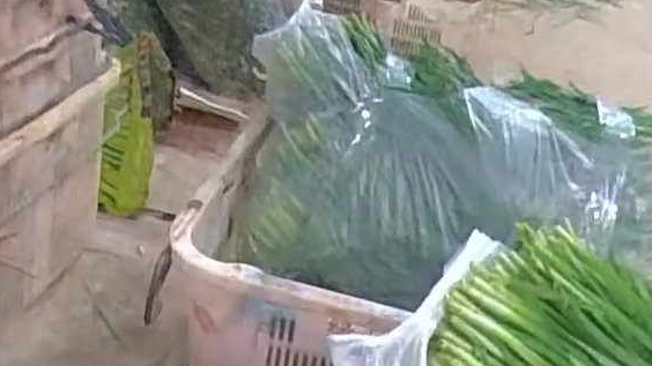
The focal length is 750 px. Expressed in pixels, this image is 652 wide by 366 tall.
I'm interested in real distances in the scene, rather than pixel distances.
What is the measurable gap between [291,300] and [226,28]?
49.68 inches

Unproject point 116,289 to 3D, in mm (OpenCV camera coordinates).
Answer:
(-368, 187, 1335)

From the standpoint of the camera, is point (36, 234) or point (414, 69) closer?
point (414, 69)

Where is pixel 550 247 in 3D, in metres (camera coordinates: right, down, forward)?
(0.194, 0.056, 0.638)

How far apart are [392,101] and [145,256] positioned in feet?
2.217

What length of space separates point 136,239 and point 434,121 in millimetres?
730

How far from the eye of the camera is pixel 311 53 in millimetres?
994

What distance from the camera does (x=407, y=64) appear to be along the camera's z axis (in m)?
1.007

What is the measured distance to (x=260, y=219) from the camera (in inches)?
37.39

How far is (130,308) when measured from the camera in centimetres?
130.7

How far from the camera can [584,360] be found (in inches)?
22.15

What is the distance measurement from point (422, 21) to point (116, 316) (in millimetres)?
1128

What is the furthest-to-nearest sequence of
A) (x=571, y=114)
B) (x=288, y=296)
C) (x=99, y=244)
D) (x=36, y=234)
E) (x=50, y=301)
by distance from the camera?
1. (x=99, y=244)
2. (x=50, y=301)
3. (x=36, y=234)
4. (x=571, y=114)
5. (x=288, y=296)

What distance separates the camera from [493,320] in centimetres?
57.5

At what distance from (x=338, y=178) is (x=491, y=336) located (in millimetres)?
435

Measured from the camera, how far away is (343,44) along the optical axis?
1.002m

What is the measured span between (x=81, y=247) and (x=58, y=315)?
140mm

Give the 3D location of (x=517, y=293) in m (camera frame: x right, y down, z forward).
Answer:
(0.150, 0.087, 0.584)

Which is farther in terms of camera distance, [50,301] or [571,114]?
[50,301]

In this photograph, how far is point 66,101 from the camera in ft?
3.606

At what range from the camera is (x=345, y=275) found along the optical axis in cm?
98.3

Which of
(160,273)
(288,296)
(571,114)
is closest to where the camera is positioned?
(288,296)
